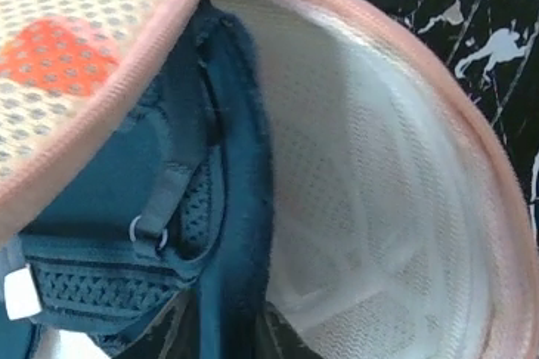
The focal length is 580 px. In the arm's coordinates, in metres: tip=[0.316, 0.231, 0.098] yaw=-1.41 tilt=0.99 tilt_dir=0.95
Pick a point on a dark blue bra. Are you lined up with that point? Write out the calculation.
Dark blue bra: pixel (192, 207)
Where the gripper would land, going straight down: (398, 249)
Gap right in the image: about 0.000 m
Gap up in the image: about 0.027 m
Image right, in the arm's axes = (cos(yaw), sin(yaw)) = (cos(-1.41), sin(-1.41)) = (0.160, -0.987)
Image up, in the arm's axes = (-sin(yaw), cos(yaw)) = (0.987, 0.160)
Move = gap right * image right + gap up * image up = 0.000 * (0.160, -0.987) + 0.027 * (0.987, 0.160) = (0.027, 0.004) m
Goal = tip + move = (0.316, 0.231) + (0.027, 0.004) = (0.343, 0.235) m
Distance to move = sqrt(0.027^2 + 0.004^2) = 0.027 m
Lined up (within 0.02 m)? 0.027 >= 0.02, so no
